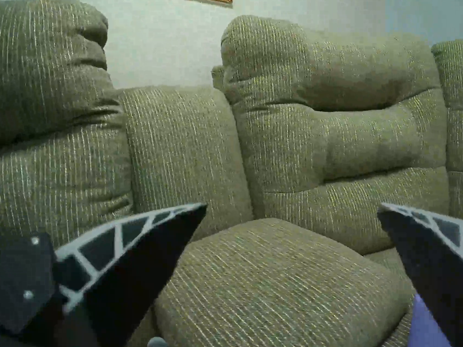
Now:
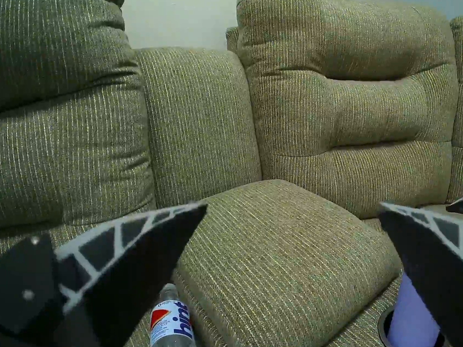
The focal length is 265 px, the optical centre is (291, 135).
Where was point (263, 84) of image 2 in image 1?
[250, 119]
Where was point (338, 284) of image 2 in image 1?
[343, 328]
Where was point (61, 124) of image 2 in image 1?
[39, 165]
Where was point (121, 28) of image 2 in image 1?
[103, 67]
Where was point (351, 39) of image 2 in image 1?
[336, 71]
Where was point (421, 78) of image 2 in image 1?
[408, 104]
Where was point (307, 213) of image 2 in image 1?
[304, 252]
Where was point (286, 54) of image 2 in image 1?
[272, 89]
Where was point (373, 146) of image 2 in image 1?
[367, 176]
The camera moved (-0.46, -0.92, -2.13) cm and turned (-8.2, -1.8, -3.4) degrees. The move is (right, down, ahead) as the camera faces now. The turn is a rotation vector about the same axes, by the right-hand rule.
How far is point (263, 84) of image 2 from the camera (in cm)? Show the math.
Same point in image 1: (250, 119)
Lens distortion: small
Corrected for the turn = (250, 119) rotated by (8.2, 1.8, 3.4) degrees = (260, 78)
Parallax in y = 78 - 84 = -6 px, too small to triangulate
Estimated depth ≈ 70.0 cm
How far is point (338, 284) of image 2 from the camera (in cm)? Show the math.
Same point in image 1: (343, 328)
Lens distortion: too large to triangulate
Estimated depth ≈ 35.5 cm
